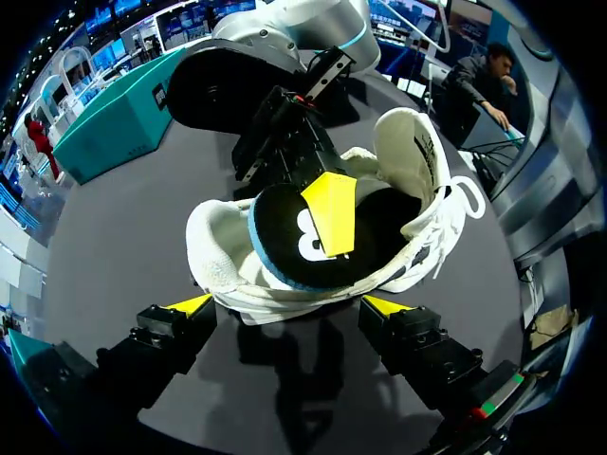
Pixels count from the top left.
Question: what is distance of the insole at <284, 237> to the camera
Roughly is fine.
Answer: about 0.09 metres

Question: Could you check which is nearer to the camera, the spot at <349, 336> or the spot at <126, 195>?
Answer: the spot at <349, 336>

Question: Determine the additional camera distance of the spot at <459, 303> over the spot at <230, 273>. Roughly is fine.
Answer: about 0.07 metres

Question: Work out how far the insole at <284, 237> is from the spot at <126, 195>. Roughly is fine.
Answer: about 0.33 metres

Question: Give an estimate of the distance between the spot at <230, 273> and the spot at <244, 286>. Roughly is fine.
Answer: about 0.01 metres

